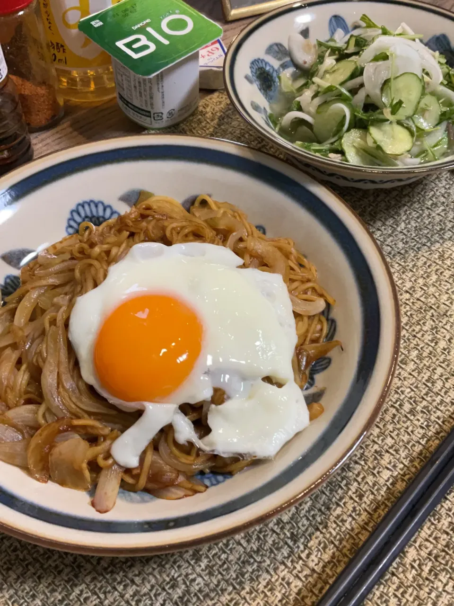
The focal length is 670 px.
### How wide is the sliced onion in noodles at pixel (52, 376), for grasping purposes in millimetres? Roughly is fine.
7 mm

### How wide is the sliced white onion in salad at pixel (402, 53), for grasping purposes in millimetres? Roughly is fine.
20 mm

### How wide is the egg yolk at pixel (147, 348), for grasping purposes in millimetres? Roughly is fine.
41 mm

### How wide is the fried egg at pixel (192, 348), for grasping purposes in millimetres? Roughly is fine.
98 mm

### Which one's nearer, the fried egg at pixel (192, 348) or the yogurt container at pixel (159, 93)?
the fried egg

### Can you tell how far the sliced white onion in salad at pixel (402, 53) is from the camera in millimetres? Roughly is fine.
354 mm

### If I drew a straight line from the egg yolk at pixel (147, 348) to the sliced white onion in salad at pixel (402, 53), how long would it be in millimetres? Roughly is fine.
213 mm

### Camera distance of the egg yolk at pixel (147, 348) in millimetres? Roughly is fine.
273 mm

